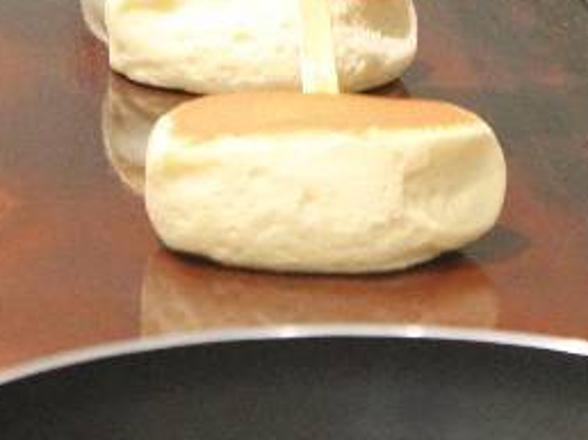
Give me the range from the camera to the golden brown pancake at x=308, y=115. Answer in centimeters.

150 centimeters

